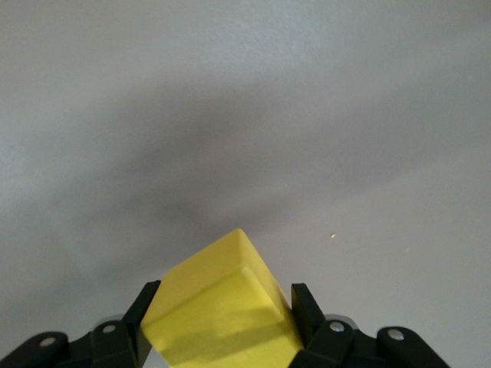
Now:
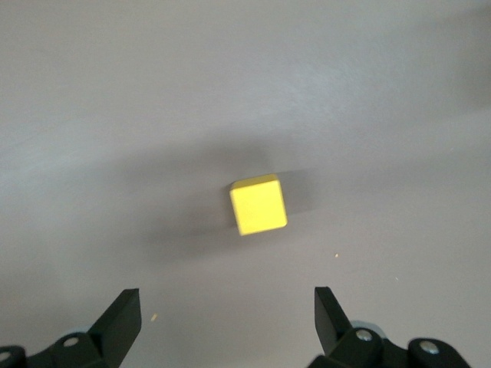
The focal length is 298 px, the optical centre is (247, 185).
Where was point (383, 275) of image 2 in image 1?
[390, 251]
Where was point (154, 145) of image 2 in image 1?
[69, 137]
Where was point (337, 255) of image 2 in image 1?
[334, 236]
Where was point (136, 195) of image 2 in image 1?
[63, 206]
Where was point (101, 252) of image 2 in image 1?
[40, 281]
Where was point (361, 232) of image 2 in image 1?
[359, 206]
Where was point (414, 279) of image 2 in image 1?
[427, 249]
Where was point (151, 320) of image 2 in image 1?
hidden
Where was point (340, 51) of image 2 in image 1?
out of view
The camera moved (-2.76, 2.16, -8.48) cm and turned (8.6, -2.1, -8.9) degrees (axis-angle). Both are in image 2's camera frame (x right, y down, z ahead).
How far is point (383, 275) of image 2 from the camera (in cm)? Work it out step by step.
Same point in image 1: (390, 251)
Lens distortion: small
Without the rotation = (390, 251) rotated by (-8.6, 2.1, 8.9) degrees = (395, 326)
Parallax in y = 326 - 275 = 51 px
Pixels from centre = 326 - 185 = 141 px
Depth = (focal length × move down - pixels from centre × move ahead) / parallax = (298 × 2.16 - 141 × (-8.48)) / 51 = (643.68 - (-1195.68)) / 51 = 1839.36 / 51 = 36.1 cm
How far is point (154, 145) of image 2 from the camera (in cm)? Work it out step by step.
Same point in image 1: (69, 137)
Lens distortion: small
Without the rotation = (69, 137) rotated by (-8.6, 2.1, 8.9) degrees = (92, 157)
Parallax in x = 92 - 154 = -62 px
Pixels from centre = 92 - 247 = -155 px
Depth = (focal length × move right - pixels from centre × move ahead) / parallax = (298 × (-2.76) - (-155) × (-8.48)) / (-62) = (-822.48 - 1314.4) / (-62) = -2136.88 / (-62) = 34.5 cm
